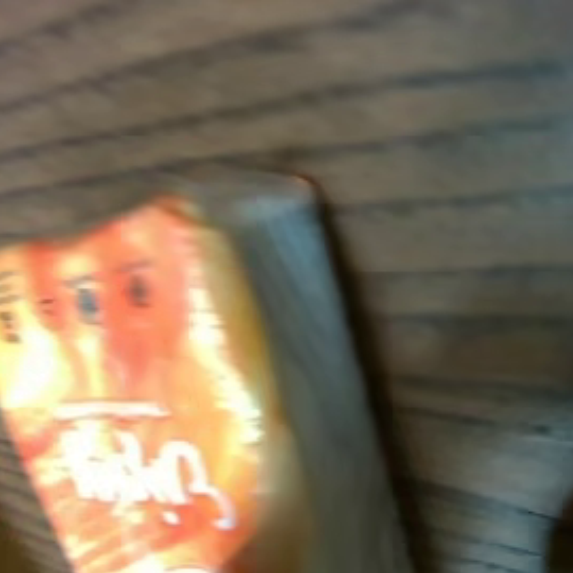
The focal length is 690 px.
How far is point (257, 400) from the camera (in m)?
0.079
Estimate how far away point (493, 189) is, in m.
0.081
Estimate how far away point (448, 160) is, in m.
0.082
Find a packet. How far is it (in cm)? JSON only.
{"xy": [160, 336], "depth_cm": 7.9}
